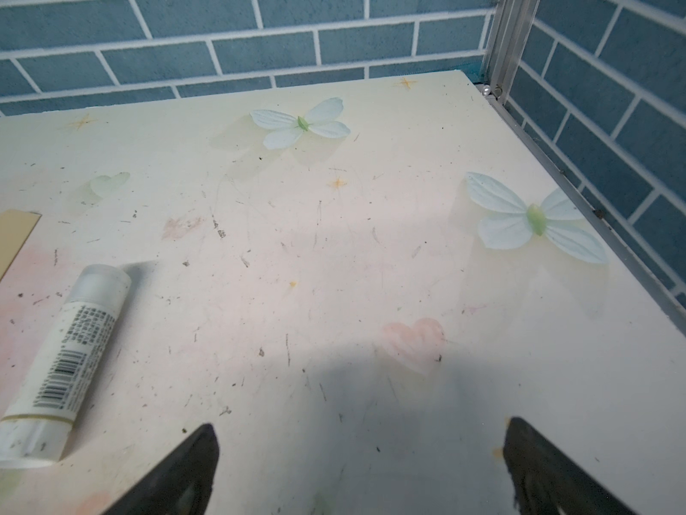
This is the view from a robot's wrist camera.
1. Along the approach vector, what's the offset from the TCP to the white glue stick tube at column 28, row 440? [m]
0.021 m.
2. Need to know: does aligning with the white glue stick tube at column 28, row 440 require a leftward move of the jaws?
Yes.
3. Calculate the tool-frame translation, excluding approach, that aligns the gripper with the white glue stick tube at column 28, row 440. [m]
0.142 m left; 0.031 m down.
